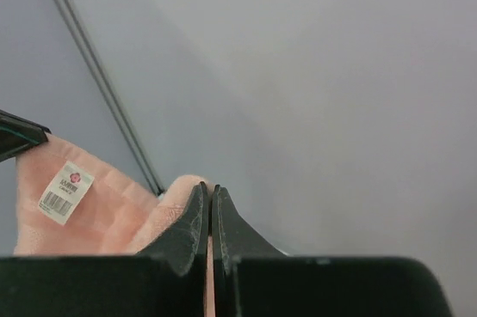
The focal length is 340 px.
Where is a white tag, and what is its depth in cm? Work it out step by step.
Pixel: (67, 188)
Endpoints: (48, 216), (80, 169)
Size in pixels = sqrt((80 - 48)^2 + (216 - 169)^2) = 57 px
Actual size: about 4.7 cm
Depth = focal length * actual size / size in pixels = 340 * 4.7 / 57 = 28.0 cm
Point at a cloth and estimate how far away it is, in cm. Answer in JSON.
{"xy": [119, 216], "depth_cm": 28.0}
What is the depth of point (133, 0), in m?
0.613
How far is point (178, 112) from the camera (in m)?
0.732
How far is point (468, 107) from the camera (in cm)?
34.5
